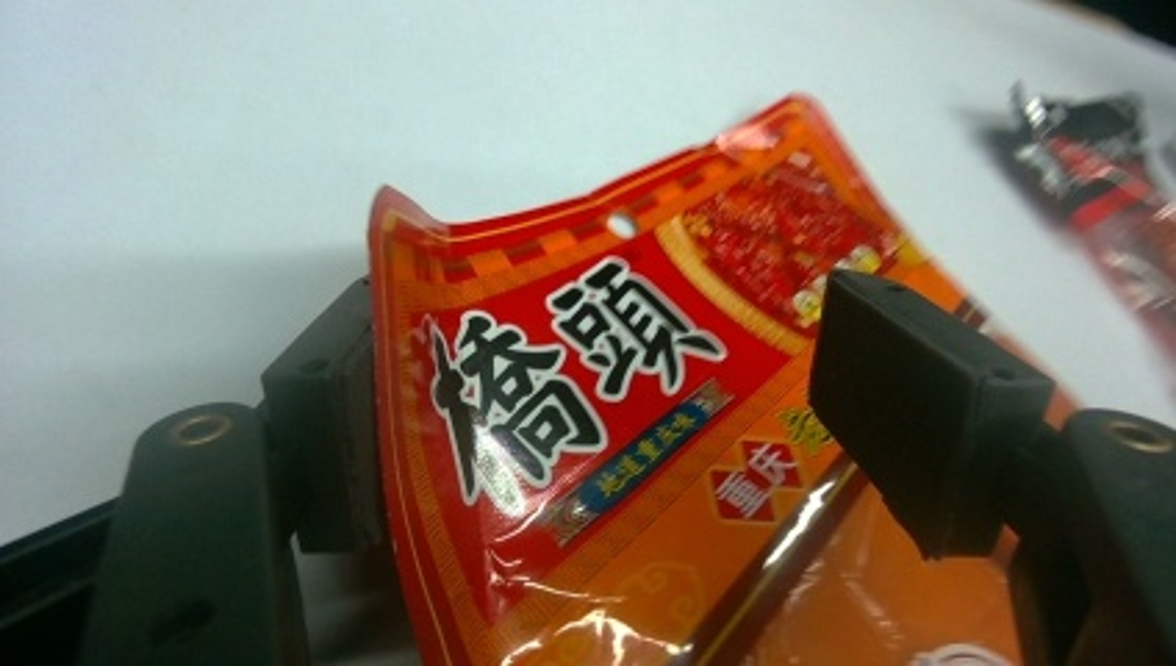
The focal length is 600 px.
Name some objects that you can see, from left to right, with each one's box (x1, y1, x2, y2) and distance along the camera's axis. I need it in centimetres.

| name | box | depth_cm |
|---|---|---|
| red plastic wrapper | [369, 97, 1010, 663] | 11.0 |
| red plastic wrapper | [1012, 86, 1176, 352] | 24.8 |

